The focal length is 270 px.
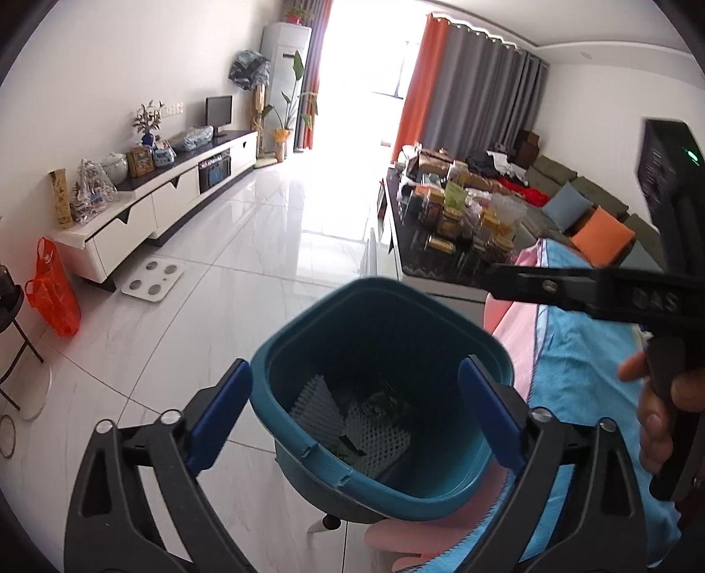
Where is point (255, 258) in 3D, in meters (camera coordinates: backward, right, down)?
(-1.386, -0.533, -0.143)

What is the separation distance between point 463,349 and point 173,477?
269 millimetres

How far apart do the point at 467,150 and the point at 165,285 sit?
3.694 m

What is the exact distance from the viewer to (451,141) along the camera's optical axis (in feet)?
10.233

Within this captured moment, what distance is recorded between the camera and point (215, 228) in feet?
5.042

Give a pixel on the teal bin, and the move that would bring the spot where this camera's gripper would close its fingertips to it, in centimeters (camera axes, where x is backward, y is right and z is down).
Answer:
(441, 309), offset (-13.5, 8.8, -1.0)

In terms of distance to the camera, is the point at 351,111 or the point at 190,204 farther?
the point at 351,111

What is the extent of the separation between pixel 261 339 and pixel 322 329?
0.820 metres

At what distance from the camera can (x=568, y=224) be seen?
163.2cm

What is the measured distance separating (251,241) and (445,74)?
3.167 meters

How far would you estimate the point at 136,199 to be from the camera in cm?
98.7

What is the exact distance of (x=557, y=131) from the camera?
2234 mm

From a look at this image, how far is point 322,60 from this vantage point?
2.517 m

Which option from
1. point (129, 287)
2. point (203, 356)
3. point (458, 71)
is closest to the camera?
point (203, 356)

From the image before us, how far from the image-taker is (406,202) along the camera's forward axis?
4.124ft

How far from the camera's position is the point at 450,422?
273 millimetres

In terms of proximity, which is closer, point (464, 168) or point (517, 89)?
point (464, 168)

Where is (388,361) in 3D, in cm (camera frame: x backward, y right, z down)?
(-31.2, 4.0, 9.2)
